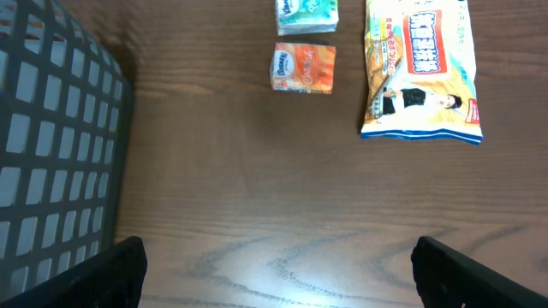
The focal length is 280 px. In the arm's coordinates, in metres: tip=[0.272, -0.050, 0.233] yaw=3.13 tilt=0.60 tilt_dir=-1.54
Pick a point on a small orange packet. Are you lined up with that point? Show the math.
Small orange packet: at (303, 61)
Spot straight below the gripper: (280, 211)
Offset right in the picture ≈ 0.026 m
Offset up in the picture ≈ 0.175 m
Picture right, in the arm's axes = (cos(yaw), sin(yaw)) = (cos(3.13), sin(3.13)) = (-1.000, 0.012)
Picture up, in the arm's axes = (-sin(yaw), cos(yaw)) = (-0.012, -1.000)
Move = offset right · picture right + offset up · picture up = 0.026 · (-1.000, 0.012) + 0.175 · (-0.012, -1.000) = (-0.028, -0.175) m
Goal = tip + move = (0.272, -0.050) + (-0.028, -0.175) = (0.244, -0.225) m
Distance to move = √((-0.028)² + (-0.175)²) = 0.177 m
Lined up (within 0.02 m)? 0.177 ≥ 0.02, so no
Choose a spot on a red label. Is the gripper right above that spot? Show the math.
Red label: at (426, 63)
Spot straight below the gripper: (280, 211)
Offset right in the picture ≈ 0.163 m
Offset up in the picture ≈ 0.166 m
Picture right, in the arm's axes = (cos(yaw), sin(yaw)) = (cos(3.13), sin(3.13)) = (-1.000, 0.012)
Picture up, in the arm's axes = (-sin(yaw), cos(yaw)) = (-0.012, -1.000)
Move = offset right · picture right + offset up · picture up = 0.163 · (-1.000, 0.012) + 0.166 · (-0.012, -1.000) = (-0.165, -0.164) m
Goal = tip + move = (0.272, -0.050) + (-0.165, -0.164) = (0.107, -0.214) m
Distance to move = √((-0.165)² + (-0.164)²) = 0.233 m
Lined up (within 0.02 m)? 0.233 ≥ 0.02, so no
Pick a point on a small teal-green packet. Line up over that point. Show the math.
Small teal-green packet: at (305, 16)
Spot straight below the gripper: (280, 211)
Offset right in the picture ≈ 0.028 m
Offset up in the picture ≈ 0.231 m
Picture right, in the arm's axes = (cos(yaw), sin(yaw)) = (cos(3.13), sin(3.13)) = (-1.000, 0.012)
Picture up, in the arm's axes = (-sin(yaw), cos(yaw)) = (-0.012, -1.000)
Move = offset right · picture right + offset up · picture up = 0.028 · (-1.000, 0.012) + 0.231 · (-0.012, -1.000) = (-0.031, -0.231) m
Goal = tip + move = (0.272, -0.050) + (-0.031, -0.231) = (0.241, -0.281) m
Distance to move = √((-0.031)² + (-0.231)²) = 0.233 m
Lined up already (within 0.02 m)? 0.233 ≥ 0.02, so no
